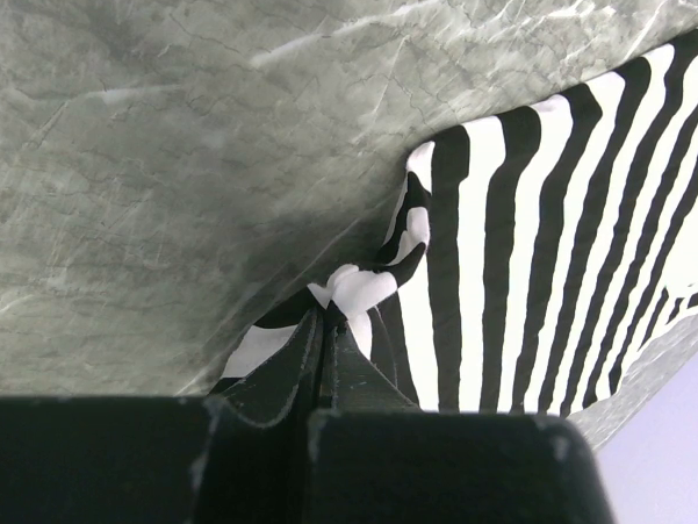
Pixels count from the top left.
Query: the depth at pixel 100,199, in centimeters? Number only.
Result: 13.8
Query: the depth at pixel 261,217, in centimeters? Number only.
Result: 17.1
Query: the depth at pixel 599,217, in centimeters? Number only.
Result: 29.9
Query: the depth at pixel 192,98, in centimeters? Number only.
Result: 13.6
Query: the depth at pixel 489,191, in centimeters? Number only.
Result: 22.4
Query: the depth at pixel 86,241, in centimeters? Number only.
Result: 14.3
